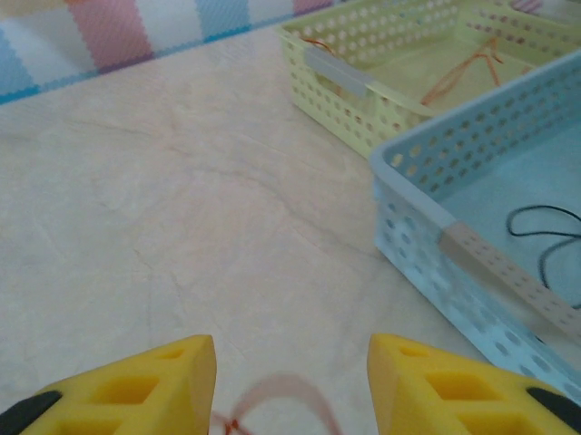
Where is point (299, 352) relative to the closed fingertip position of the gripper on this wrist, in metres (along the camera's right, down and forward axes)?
(0.006, 0.045, 0.121)

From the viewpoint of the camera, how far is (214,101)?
41.9 centimetres

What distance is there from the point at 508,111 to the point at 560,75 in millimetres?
50

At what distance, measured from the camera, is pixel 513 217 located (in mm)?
265

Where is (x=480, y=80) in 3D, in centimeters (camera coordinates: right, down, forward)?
(21.9, -15.7, 39.9)

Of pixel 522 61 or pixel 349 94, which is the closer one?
pixel 349 94

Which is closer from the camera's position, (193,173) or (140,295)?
(140,295)

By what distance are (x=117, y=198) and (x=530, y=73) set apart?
13.34 inches

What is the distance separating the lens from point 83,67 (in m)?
0.527

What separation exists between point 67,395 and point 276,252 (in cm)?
20.5

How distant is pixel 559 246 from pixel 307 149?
0.215 metres

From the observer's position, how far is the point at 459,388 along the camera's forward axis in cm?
7.0

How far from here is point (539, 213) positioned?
266 millimetres

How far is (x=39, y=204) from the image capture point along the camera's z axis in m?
0.321

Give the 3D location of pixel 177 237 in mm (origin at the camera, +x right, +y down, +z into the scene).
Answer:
(-86, 15, 282)

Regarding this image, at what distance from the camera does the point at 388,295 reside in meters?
0.234

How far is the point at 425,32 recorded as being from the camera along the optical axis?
17.57 inches

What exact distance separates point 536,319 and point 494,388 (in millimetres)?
94

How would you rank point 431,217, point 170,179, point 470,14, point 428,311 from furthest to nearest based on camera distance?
point 470,14 > point 170,179 > point 428,311 > point 431,217

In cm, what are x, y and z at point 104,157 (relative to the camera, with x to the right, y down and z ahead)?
(-18.5, -6.3, 36.2)

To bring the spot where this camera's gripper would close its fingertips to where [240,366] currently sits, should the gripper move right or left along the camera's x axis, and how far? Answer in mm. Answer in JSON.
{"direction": "left", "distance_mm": 29}

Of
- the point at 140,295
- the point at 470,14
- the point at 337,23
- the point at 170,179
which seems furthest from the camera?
the point at 470,14

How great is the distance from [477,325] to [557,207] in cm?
14.6

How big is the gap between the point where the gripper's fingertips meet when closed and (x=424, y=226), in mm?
122

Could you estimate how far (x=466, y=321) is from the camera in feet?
0.651

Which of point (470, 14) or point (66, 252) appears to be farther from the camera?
point (470, 14)

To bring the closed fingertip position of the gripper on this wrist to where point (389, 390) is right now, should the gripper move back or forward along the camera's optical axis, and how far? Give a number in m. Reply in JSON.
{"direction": "back", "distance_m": 0.018}
